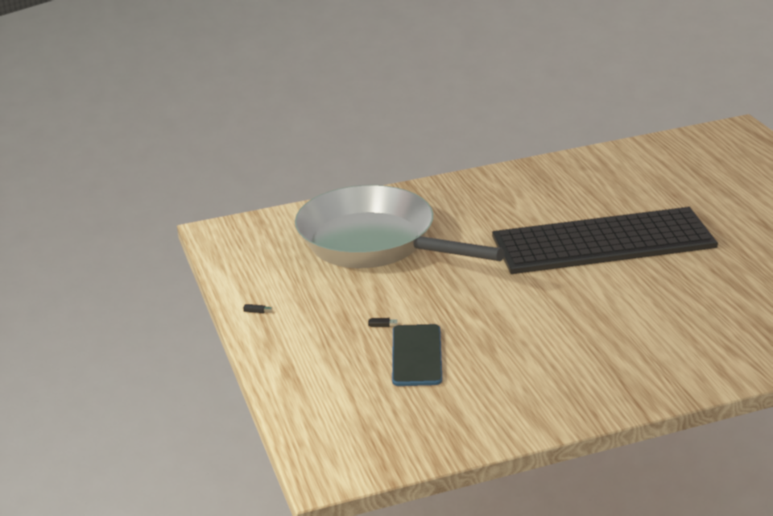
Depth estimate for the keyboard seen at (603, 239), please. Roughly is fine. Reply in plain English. The camera is 2.2 m from the keyboard seen at (603, 239).
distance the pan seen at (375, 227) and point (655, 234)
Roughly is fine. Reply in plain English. Close to 0.5 m.
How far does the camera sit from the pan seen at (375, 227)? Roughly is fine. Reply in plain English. Close to 2.3 m.
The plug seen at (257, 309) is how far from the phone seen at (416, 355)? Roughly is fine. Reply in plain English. 0.3 m
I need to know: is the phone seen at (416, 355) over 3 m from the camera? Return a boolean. False
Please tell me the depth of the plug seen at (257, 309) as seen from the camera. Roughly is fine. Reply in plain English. 2.1 m.
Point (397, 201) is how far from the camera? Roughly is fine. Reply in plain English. 2.4 m, roughly.
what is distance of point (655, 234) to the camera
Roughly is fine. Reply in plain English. Roughly 2.2 m from the viewpoint.
